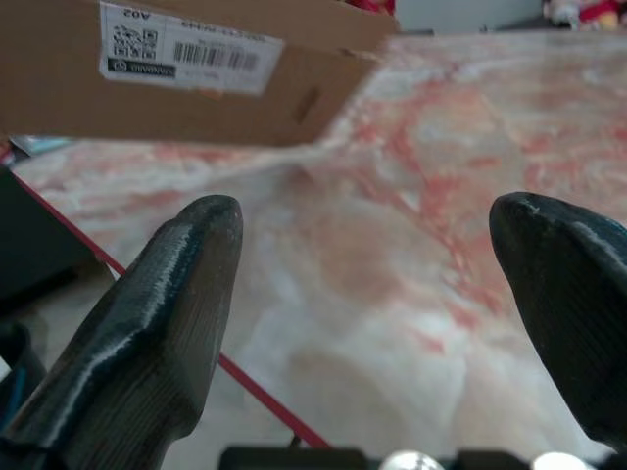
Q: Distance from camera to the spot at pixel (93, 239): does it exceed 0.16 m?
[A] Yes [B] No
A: A
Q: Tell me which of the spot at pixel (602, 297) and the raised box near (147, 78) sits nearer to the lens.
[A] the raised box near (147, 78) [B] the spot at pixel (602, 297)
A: B
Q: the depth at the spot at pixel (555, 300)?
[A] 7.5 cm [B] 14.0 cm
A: A
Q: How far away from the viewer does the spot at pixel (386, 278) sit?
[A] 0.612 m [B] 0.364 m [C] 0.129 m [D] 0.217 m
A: D
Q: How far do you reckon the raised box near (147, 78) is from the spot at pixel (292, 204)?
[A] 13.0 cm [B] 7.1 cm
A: A
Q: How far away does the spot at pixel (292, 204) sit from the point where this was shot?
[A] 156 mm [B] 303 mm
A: B
